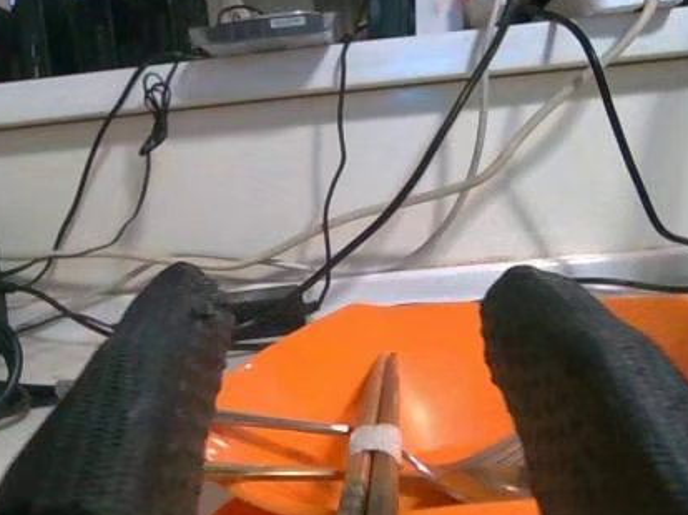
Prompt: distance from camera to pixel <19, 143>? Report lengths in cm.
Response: 61.6 cm

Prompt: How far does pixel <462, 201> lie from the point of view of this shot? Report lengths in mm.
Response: 604 mm

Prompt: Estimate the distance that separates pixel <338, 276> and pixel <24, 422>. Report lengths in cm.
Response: 30.5 cm

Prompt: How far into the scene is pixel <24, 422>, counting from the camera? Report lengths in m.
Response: 0.417 m

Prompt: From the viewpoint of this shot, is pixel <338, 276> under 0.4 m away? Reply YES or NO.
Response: NO

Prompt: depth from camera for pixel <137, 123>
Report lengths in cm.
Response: 60.9 cm

